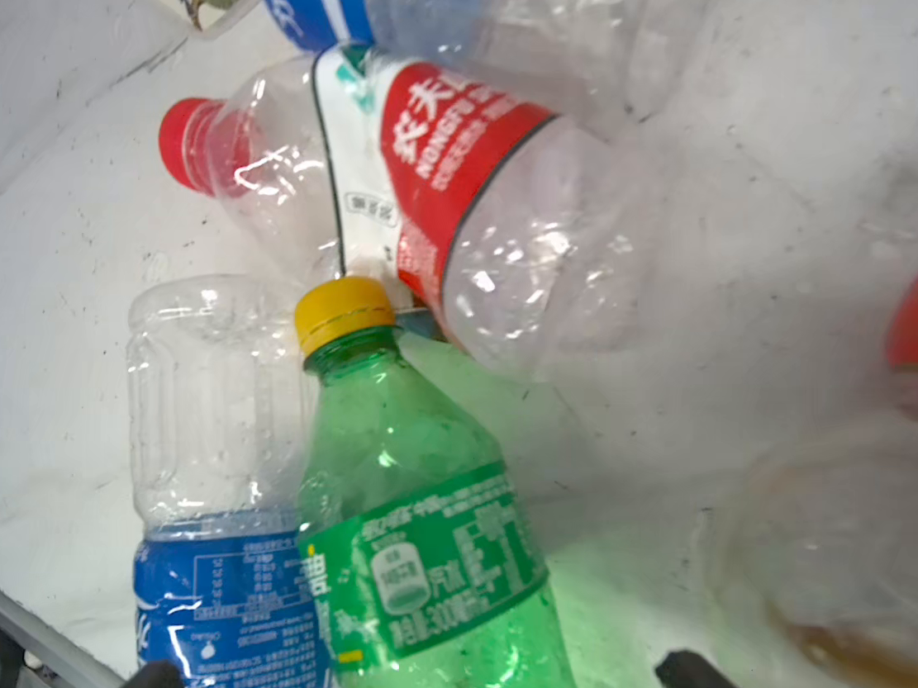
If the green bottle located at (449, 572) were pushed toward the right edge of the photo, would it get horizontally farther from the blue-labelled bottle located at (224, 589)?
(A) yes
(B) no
(A) yes
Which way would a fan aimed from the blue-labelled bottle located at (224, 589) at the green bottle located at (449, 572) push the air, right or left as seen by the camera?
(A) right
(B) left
(A) right
